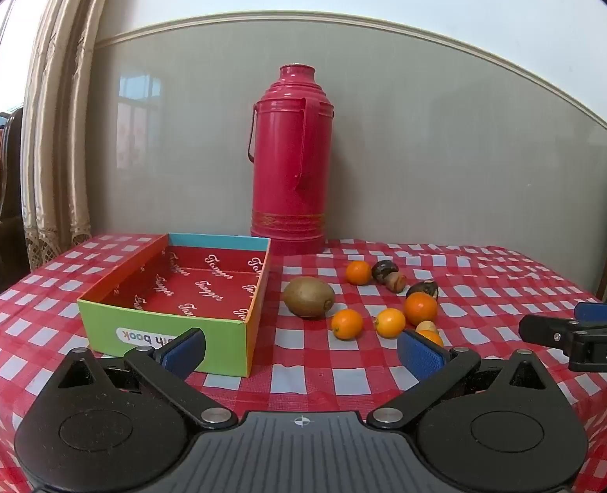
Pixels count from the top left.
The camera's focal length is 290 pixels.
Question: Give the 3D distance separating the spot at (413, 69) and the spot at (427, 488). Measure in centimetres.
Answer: It comes to 77.6 cm.

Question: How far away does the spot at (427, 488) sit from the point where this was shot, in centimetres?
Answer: Looks like 3.5 cm.

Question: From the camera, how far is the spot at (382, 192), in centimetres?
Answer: Roughly 67.4 cm from the viewpoint.

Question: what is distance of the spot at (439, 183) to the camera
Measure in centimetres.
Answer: That's 66.9 cm.

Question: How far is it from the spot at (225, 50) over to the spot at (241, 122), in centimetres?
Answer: ~19.8 cm

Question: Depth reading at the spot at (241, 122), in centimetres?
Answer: Around 62.2 cm.

